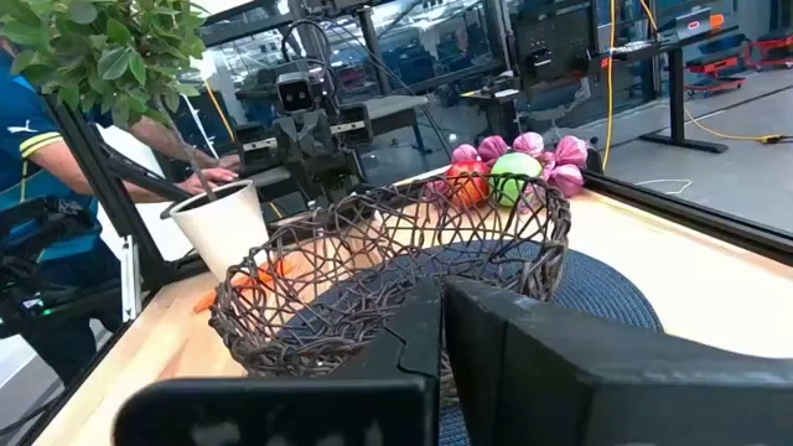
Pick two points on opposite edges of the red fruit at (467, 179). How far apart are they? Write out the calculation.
Physical span ~ 7.5 cm
Edge pixels: (467, 160), (467, 207)
Span in the image = 207 - 160 = 47 px
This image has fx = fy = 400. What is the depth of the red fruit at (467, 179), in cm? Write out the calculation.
Depth = focal length * physical span / span in the image = 400 * 7.5 / 47 = 63.8 cm
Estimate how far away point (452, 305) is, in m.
0.091
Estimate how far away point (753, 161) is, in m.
2.614
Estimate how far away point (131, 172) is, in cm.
66.9
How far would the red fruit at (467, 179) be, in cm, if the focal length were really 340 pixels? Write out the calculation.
Depth = focal length * physical span / span in the image = 340 * 7.5 / 47 = 54.3 cm
